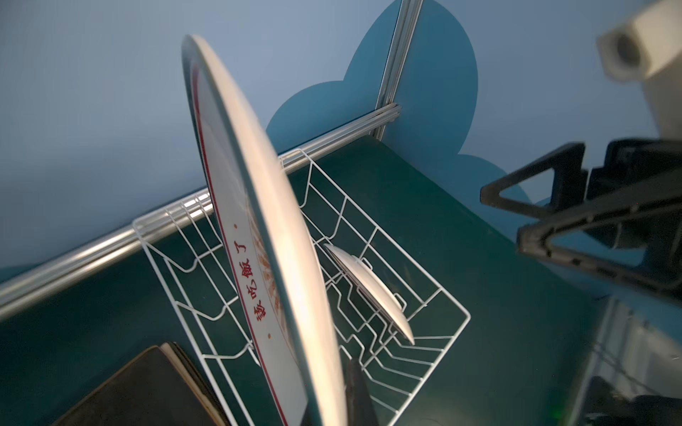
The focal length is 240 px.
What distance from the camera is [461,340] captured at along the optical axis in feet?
1.483

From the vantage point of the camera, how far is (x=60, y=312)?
0.383m

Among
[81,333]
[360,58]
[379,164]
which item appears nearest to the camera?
[81,333]

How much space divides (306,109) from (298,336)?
1.805 feet

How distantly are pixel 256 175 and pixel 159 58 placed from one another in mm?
369

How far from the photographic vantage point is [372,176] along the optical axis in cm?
64.8

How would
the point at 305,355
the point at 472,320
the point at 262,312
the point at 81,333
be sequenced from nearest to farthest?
the point at 305,355 < the point at 262,312 < the point at 81,333 < the point at 472,320

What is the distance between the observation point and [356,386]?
0.075 meters

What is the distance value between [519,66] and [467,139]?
165 millimetres

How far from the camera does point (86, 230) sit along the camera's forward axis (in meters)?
0.375

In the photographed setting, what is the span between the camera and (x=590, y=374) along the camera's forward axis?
1.465 ft

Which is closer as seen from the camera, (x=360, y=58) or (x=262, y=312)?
(x=262, y=312)

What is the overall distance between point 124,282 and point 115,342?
0.094m

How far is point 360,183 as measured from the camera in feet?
2.060

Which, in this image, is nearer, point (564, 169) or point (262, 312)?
point (262, 312)

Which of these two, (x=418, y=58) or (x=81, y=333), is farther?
(x=418, y=58)

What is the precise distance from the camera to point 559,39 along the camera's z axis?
1.415ft

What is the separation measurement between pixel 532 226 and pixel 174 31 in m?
0.426

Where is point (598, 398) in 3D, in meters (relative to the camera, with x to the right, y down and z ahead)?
(0.467, 0.283, 0.422)

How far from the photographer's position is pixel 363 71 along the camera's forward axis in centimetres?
59.0

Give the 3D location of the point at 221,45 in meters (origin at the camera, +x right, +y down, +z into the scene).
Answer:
(-0.167, -0.249, 0.346)

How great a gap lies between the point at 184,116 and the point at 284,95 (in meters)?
0.188

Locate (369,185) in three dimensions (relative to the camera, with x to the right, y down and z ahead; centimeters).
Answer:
(8.4, -10.6, 62.9)
